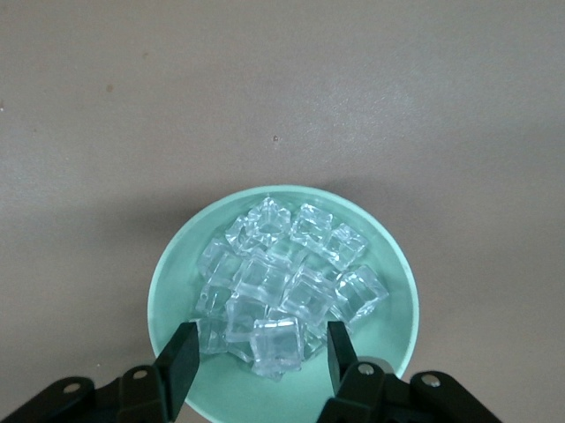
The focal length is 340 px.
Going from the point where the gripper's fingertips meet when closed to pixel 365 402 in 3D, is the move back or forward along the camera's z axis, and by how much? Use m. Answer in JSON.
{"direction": "back", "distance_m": 0.071}

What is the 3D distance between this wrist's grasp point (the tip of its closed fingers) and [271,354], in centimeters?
3.7

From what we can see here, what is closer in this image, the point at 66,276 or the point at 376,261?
the point at 376,261

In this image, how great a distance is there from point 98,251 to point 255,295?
0.349 ft

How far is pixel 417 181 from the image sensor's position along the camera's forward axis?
205 millimetres

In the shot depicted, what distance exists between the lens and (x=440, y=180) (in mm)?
205

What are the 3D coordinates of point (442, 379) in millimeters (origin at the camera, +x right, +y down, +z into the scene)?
(48, 51, 103)

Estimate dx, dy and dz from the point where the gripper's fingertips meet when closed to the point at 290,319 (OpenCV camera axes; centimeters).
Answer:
(1.4, 0.0, 2.7)

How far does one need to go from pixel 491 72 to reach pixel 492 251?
0.107 m

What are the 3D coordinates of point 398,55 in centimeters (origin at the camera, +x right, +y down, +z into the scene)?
(6.6, -9.1, 19.6)

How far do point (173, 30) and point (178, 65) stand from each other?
0.020 meters

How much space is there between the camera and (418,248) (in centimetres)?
21.2

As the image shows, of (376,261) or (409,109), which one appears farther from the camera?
(409,109)

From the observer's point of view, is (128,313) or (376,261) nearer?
(376,261)

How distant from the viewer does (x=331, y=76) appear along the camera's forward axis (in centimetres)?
19.8

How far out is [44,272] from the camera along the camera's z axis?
0.217m

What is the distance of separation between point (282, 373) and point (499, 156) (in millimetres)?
181

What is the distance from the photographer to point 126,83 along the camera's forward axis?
7.87 inches

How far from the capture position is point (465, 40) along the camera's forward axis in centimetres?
19.4

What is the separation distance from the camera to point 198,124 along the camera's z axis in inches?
7.98

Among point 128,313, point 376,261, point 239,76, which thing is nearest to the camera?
point 376,261

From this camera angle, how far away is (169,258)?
172 millimetres

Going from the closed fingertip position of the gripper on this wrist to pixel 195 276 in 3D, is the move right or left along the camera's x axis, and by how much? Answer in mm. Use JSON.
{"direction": "left", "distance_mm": 38}

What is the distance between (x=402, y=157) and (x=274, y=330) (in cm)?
12.6

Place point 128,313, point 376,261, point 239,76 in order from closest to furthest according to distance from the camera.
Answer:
point 376,261 < point 239,76 < point 128,313

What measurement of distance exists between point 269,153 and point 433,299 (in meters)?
0.138

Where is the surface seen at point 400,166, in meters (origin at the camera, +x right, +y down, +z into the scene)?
(0.069, -0.028, 0.204)
